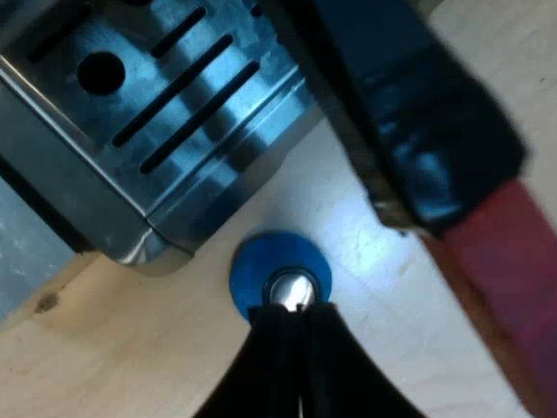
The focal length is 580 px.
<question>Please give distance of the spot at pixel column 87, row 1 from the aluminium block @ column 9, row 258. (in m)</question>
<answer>Approximately 0.108 m</answer>
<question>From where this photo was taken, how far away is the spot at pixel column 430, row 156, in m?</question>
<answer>Approximately 0.105 m</answer>
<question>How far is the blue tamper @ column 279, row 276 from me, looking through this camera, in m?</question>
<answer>Approximately 0.226 m</answer>
